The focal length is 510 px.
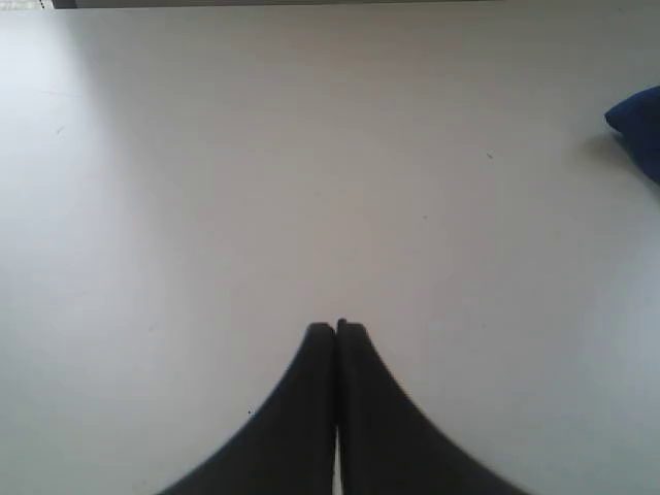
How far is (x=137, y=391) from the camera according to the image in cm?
24.3

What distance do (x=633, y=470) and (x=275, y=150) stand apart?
0.306 meters

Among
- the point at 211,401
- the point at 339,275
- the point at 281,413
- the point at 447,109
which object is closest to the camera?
the point at 281,413

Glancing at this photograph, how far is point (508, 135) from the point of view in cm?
42.2

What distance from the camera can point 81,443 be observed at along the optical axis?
22.3 centimetres

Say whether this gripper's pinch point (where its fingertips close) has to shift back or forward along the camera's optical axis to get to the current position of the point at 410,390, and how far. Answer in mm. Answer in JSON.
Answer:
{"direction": "forward", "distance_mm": 122}

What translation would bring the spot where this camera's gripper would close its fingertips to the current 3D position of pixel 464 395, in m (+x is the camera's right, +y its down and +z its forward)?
(0.062, 0.048, 0.119)

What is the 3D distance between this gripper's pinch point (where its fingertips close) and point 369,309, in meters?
0.163

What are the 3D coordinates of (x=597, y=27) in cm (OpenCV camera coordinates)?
(31.6, -23.2, 60.3)

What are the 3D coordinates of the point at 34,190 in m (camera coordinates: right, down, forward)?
(-0.212, -0.025, 0.370)

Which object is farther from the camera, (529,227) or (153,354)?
(529,227)

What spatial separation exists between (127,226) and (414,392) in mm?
213

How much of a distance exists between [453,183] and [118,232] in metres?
0.234

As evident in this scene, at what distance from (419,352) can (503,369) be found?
0.041m

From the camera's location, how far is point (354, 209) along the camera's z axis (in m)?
0.349

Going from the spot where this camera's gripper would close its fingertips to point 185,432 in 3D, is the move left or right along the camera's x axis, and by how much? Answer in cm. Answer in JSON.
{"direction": "left", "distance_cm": 6.5}

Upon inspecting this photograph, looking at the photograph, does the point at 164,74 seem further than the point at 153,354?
Yes

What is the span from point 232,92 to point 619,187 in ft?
1.115

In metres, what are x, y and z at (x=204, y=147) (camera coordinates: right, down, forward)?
(-0.100, -0.062, 0.413)

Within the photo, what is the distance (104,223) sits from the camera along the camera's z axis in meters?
0.340

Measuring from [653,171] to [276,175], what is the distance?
272 mm

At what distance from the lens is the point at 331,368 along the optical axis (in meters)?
0.094

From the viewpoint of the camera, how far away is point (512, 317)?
10.88 inches

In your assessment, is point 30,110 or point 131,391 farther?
point 30,110

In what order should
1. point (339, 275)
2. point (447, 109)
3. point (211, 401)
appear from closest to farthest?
point (211, 401) < point (339, 275) < point (447, 109)

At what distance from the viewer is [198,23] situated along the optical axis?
64.6 centimetres

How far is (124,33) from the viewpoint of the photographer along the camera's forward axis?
618mm
